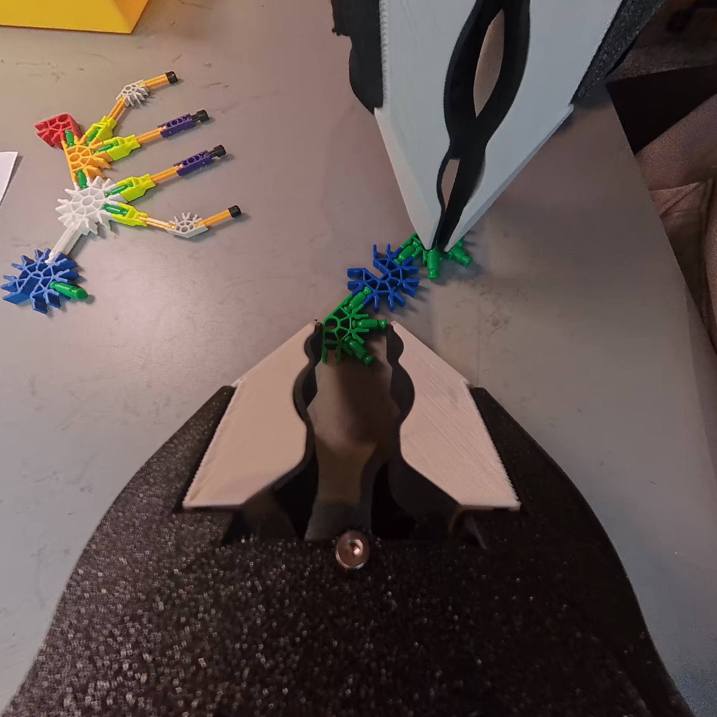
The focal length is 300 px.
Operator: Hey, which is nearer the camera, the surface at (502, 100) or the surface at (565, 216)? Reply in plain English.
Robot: The surface at (502, 100), it seems.
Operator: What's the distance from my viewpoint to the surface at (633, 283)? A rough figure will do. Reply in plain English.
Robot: Close to 16 cm.
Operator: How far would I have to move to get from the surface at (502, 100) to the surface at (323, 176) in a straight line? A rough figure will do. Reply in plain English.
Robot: Approximately 11 cm.
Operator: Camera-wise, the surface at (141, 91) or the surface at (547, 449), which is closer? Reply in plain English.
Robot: The surface at (547, 449) is the nearer one.
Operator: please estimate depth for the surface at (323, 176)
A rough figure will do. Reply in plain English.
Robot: 18 cm from the camera.
